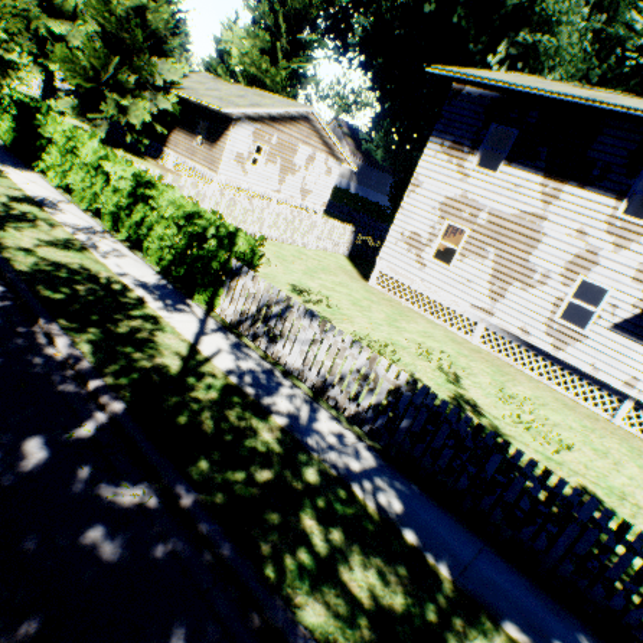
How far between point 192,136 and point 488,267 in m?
20.8

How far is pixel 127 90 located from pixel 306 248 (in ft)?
53.4

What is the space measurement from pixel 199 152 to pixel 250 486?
88.5 ft

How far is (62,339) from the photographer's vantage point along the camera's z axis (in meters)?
6.55

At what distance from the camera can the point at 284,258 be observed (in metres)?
18.1

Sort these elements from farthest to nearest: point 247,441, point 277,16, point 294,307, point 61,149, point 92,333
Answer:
point 277,16, point 61,149, point 294,307, point 92,333, point 247,441

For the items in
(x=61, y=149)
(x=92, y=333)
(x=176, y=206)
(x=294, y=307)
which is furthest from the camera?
(x=61, y=149)

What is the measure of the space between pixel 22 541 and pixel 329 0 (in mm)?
37834

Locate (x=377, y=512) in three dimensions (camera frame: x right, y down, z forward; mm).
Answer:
(690, 2383, 5643)

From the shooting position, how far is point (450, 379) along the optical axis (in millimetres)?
11980

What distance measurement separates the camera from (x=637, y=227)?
13.8 m

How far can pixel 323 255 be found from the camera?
2211 cm

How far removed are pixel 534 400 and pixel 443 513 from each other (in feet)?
27.4

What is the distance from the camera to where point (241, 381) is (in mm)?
7429

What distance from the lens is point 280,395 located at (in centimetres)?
748

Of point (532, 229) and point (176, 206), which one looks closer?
point (176, 206)

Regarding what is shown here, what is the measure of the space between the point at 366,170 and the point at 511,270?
62210mm

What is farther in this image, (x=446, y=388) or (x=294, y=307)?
(x=446, y=388)

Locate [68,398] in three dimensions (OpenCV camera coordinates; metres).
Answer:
(-3.11, 0.96, 5.59)

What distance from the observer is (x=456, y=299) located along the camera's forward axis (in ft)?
56.3

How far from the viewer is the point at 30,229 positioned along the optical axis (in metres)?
10.1

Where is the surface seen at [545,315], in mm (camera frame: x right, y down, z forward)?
(7360, -177, 15263)

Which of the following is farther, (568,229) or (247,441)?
(568,229)
